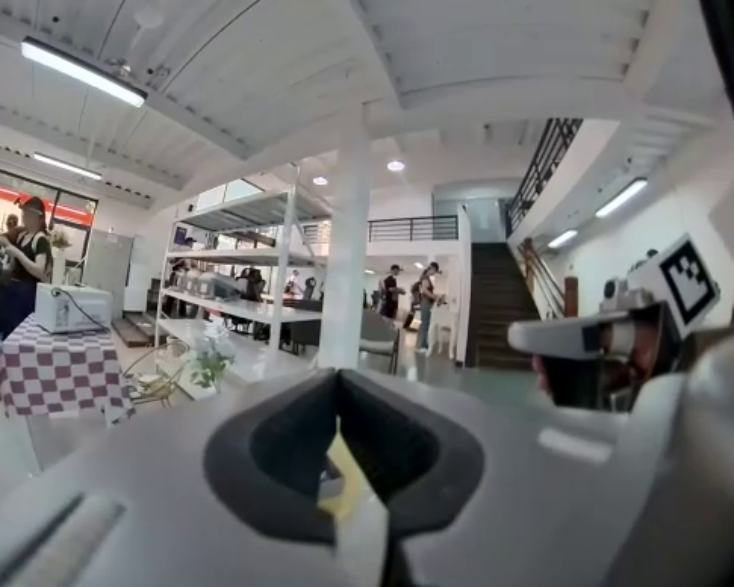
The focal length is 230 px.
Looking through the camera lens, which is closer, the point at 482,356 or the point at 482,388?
the point at 482,388

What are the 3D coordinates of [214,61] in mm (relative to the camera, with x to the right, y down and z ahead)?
(-1126, -1763, 955)

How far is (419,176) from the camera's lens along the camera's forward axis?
22.738ft

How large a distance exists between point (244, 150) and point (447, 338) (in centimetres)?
409.4

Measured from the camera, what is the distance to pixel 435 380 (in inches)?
104.36

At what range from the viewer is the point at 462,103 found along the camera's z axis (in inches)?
53.41

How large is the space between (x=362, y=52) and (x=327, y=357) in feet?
6.81

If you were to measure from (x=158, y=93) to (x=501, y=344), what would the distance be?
5284mm

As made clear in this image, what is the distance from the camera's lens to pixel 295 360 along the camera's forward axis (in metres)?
1.84

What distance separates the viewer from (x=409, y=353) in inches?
147.28

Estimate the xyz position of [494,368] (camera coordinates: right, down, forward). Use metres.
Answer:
(1.791, 1.082, 3.096)

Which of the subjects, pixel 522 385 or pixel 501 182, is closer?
pixel 522 385

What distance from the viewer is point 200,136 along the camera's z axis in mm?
1624

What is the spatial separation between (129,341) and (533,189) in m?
8.11

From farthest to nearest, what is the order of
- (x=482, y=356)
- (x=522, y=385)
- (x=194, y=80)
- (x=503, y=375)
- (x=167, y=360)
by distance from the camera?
1. (x=482, y=356)
2. (x=503, y=375)
3. (x=522, y=385)
4. (x=167, y=360)
5. (x=194, y=80)

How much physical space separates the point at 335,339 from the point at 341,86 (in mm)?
2037

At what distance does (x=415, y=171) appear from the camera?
6.93 meters

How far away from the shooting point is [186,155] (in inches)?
86.88

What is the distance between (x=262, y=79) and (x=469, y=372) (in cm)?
390.6

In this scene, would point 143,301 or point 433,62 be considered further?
point 143,301

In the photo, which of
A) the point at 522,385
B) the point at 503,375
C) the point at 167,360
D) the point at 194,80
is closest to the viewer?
the point at 194,80

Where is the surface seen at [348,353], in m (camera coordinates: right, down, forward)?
(-0.127, 0.440, 1.677)

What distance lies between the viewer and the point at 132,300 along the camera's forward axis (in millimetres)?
3357
